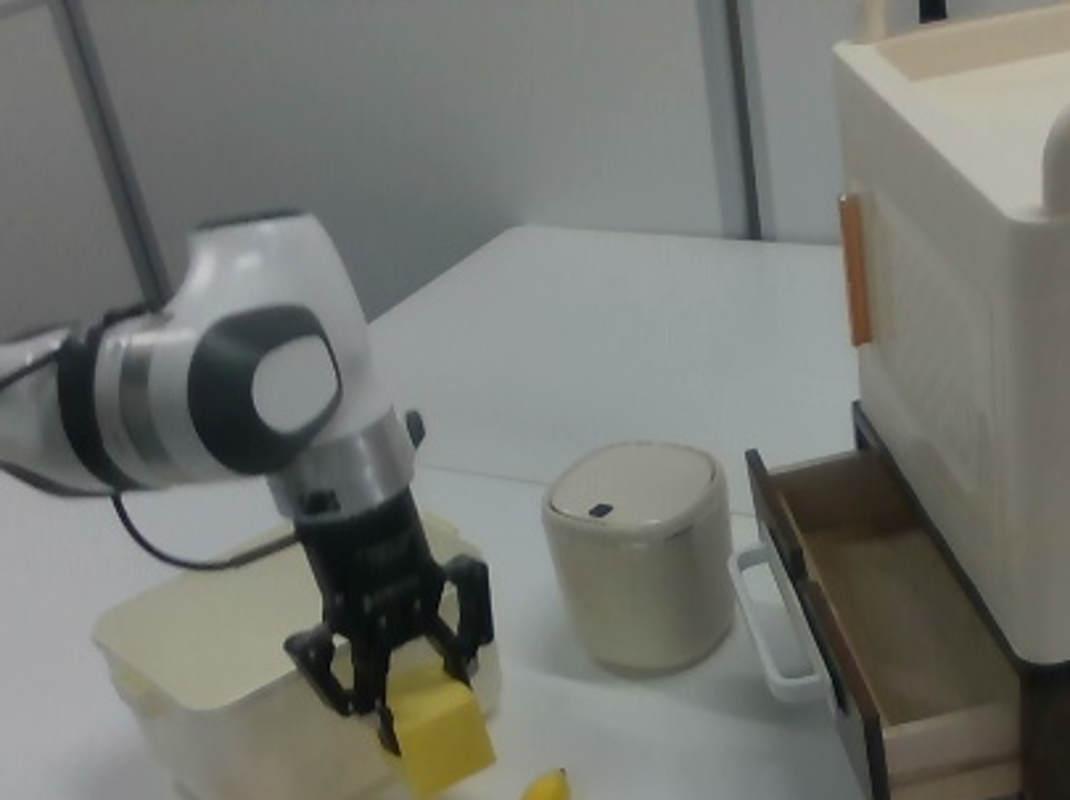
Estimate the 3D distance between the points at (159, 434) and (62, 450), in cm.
7.0
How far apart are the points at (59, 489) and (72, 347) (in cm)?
8.7
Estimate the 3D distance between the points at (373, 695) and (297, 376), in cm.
24.1
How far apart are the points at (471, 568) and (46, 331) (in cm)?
29.5
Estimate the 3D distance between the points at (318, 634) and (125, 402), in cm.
21.3
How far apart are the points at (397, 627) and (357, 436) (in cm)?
14.1
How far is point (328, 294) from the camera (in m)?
0.922
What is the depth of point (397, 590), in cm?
102.5
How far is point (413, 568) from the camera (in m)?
1.001
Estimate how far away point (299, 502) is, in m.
0.960
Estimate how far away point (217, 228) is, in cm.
89.4
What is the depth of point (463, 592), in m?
1.062
